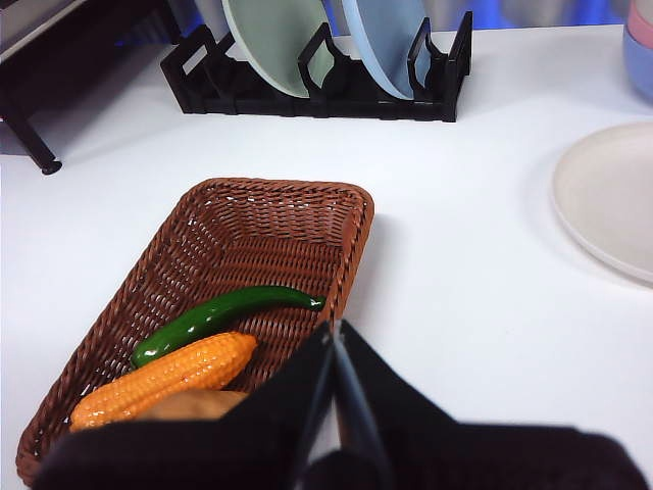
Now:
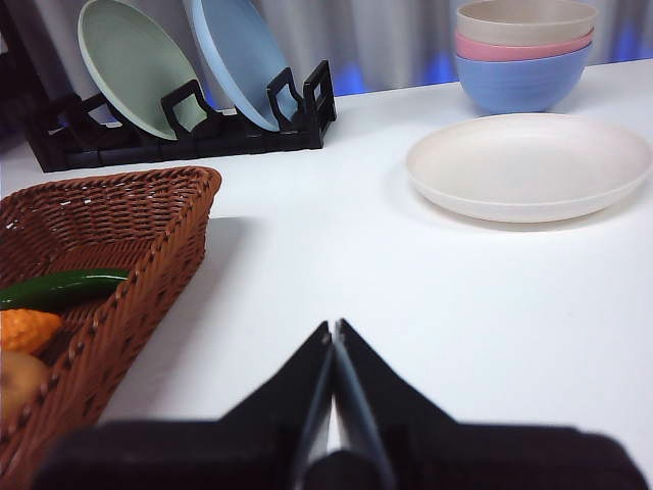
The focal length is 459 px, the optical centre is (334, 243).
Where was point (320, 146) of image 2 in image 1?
[454, 119]
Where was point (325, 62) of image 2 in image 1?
[469, 15]
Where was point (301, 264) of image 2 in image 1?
[440, 290]
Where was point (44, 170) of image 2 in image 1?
[183, 110]
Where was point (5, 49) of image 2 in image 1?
out of view
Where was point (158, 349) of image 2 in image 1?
hidden
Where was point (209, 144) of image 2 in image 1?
[340, 103]
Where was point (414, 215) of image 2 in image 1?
[553, 245]
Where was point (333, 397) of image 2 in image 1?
on the gripper
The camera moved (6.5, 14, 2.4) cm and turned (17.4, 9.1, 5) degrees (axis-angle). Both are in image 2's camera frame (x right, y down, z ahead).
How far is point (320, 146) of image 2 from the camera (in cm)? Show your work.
In image 1: (454, 119)
Lens distortion: small
Without the rotation = (454, 119) rotated by (-17.4, -9.1, -5) degrees = (371, 257)
Shift in y = 257 - 146 = 111 px
Pixels from centre = 257 - 243 = 14 px
Depth = (focal length * move down - pixels from centre * move ahead) / shift = (459 * 14 - 14 * 2.4) / 111 = (6426 - 33.6) / 111 = 6392.4 / 111 = 57.6 cm
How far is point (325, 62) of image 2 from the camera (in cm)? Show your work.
In image 1: (469, 15)
Lens distortion: small
Without the rotation = (469, 15) rotated by (-17.4, -9.1, -5) degrees = (371, 168)
Shift in y = 168 - 62 = 106 px
Pixels from centre = 168 - 243 = -75 px
Depth = (focal length * move down - pixels from centre * move ahead) / shift = (459 * 14 - (-75) * 2.4) / 106 = (6426 - (-180)) / 106 = 6606 / 106 = 62.3 cm
